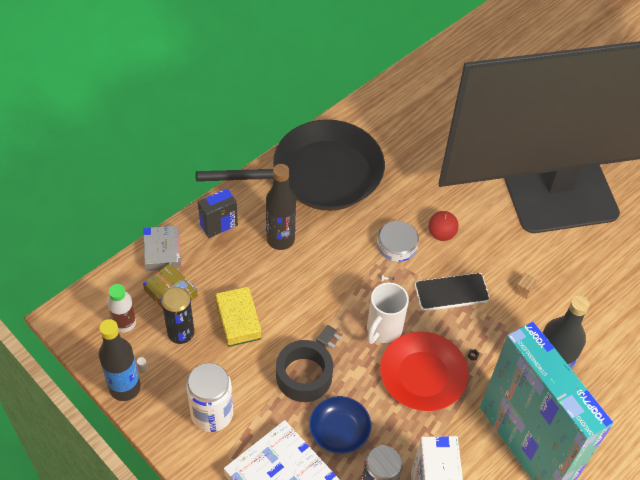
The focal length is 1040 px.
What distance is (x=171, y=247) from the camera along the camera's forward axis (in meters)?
2.115

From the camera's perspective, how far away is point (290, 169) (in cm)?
226.6

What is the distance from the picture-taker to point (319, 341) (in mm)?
2020

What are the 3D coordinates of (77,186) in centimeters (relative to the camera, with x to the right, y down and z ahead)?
(-72.9, -16.1, 312.5)

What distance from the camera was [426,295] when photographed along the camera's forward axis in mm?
2094

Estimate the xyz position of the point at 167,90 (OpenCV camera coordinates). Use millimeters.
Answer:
(-492, -482, 3351)

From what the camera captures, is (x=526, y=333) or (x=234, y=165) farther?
(x=234, y=165)

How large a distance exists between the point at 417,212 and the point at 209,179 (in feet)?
1.465

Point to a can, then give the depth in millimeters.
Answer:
(397, 241), 2133 millimeters

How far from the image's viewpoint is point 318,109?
131.06 inches

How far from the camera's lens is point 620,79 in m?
1.951

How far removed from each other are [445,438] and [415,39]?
2035mm

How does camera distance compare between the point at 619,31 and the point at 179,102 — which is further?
the point at 179,102

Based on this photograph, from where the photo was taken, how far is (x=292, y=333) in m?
2.044

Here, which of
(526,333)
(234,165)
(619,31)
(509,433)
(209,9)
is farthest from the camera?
(209,9)

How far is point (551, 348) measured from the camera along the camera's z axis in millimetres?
1722

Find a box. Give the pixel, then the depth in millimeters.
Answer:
[162,247], 2114 millimeters

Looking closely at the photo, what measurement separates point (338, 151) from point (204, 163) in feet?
3.202

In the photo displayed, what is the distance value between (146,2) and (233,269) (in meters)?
1.745
